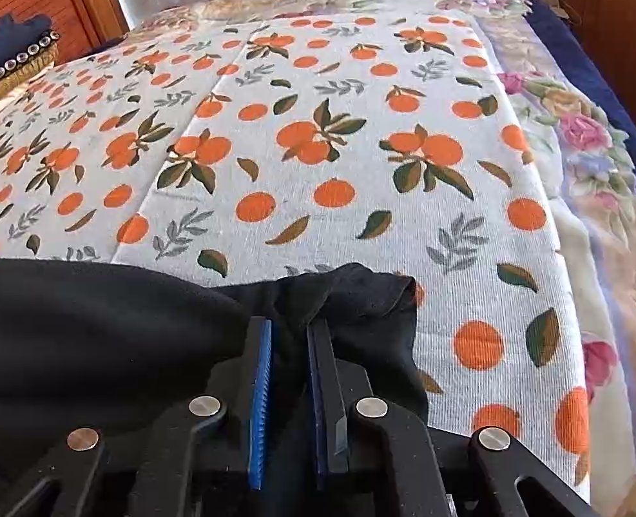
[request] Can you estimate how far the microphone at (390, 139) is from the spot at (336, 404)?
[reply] I don't see the microphone anywhere in the frame.
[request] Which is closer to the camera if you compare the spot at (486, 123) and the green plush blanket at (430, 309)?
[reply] I don't see any green plush blanket in this image.
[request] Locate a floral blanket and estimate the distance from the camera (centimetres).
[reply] (615, 242), 46.1 cm
